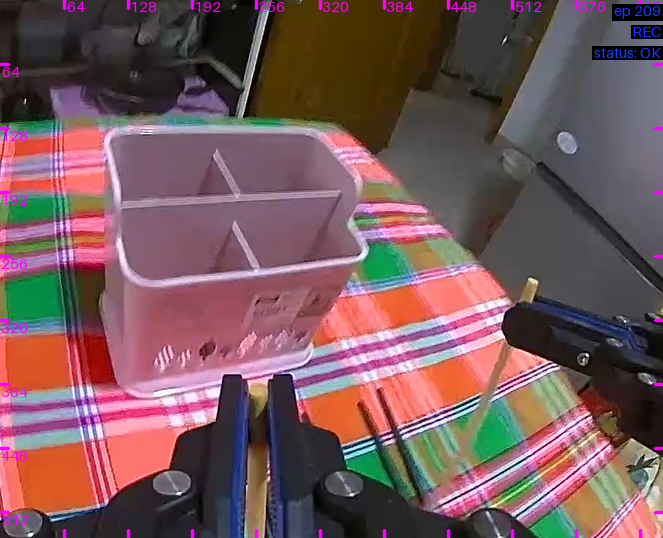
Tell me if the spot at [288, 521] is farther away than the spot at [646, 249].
No
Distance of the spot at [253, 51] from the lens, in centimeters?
~138.0 centimeters
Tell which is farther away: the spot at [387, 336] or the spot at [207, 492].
The spot at [387, 336]
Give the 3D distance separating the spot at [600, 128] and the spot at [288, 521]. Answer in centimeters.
~118.8 centimeters
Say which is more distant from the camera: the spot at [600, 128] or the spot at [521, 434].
The spot at [600, 128]
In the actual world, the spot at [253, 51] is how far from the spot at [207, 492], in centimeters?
~150.1 centimeters
